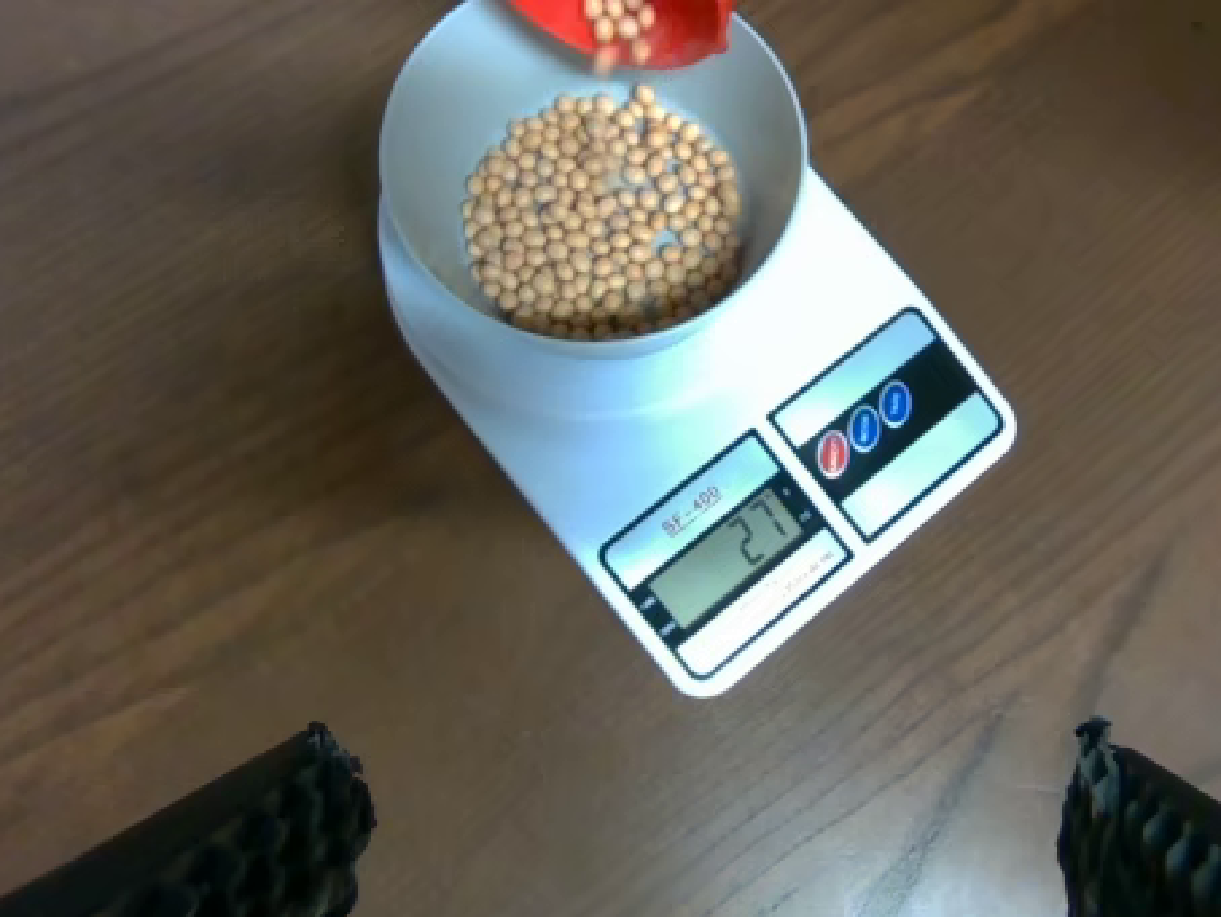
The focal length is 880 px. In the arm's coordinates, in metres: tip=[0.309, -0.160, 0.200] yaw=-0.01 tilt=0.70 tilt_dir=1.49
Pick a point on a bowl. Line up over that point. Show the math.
Bowl: at (437, 141)
Where the gripper would land: (680, 728)
Error right in the picture ≈ -0.078 m
Error up in the picture ≈ 0.172 m
Picture right, in the arm's axes = (cos(yaw), sin(yaw)) = (cos(-0.01), sin(-0.01)) = (1.000, -0.010)
Picture up, in the arm's axes = (-sin(yaw), cos(yaw)) = (0.010, 1.000)
Move = error right × picture right + error up × picture up = -0.078 × (1.000, -0.010) + 0.172 × (0.010, 1.000) = (-0.076, 0.173) m
Target = tip + move = (0.309, -0.160) + (-0.076, 0.173) = (0.233, 0.013) m
Distance to move = √((-0.076)² + 0.173²) = 0.189 m
Lined up already (within 0.02 m)? 0.189 ≥ 0.02, so no
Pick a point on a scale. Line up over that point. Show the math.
Scale: at (867, 315)
Where the gripper would land: (680, 728)
Error right in the picture ≈ 0.063 m
Error up in the picture ≈ 0.141 m
Picture right, in the arm's axes = (cos(yaw), sin(yaw)) = (cos(-0.01), sin(-0.01)) = (1.000, -0.010)
Picture up, in the arm's axes = (-sin(yaw), cos(yaw)) = (0.010, 1.000)
Move = error right × picture right + error up × picture up = 0.063 × (1.000, -0.010) + 0.141 × (0.010, 1.000) = (0.064, 0.140) m
Target = tip + move = (0.309, -0.160) + (0.064, 0.140) = (0.373, -0.020) m
Distance to move = √(0.064² + 0.140²) = 0.154 m
Lined up already (within 0.02 m)? 0.154 ≥ 0.02, so no
